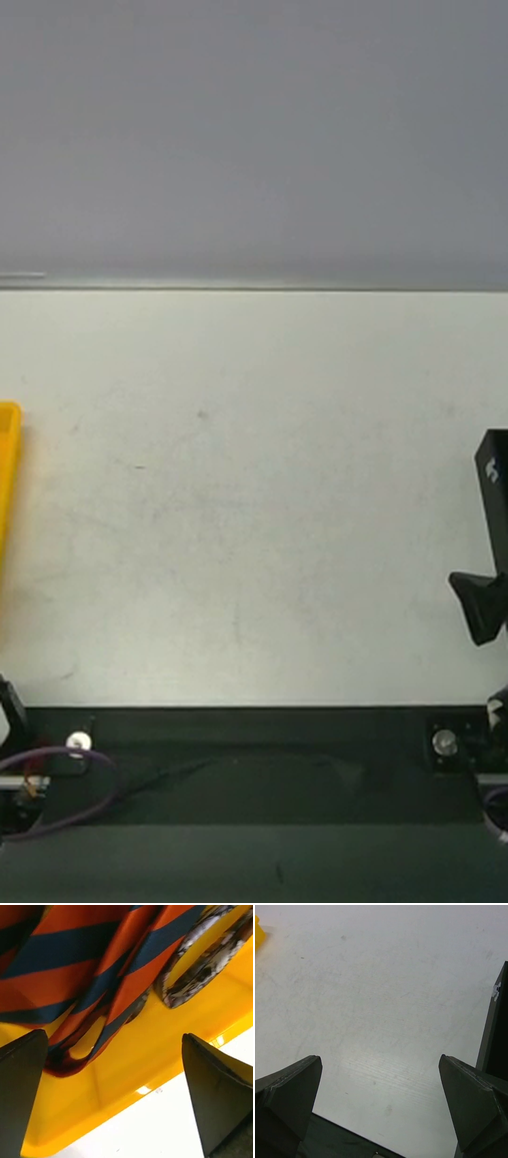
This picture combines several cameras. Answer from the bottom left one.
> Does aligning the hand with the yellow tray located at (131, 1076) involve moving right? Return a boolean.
True
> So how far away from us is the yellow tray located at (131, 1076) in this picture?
Roughly 7.1 in.
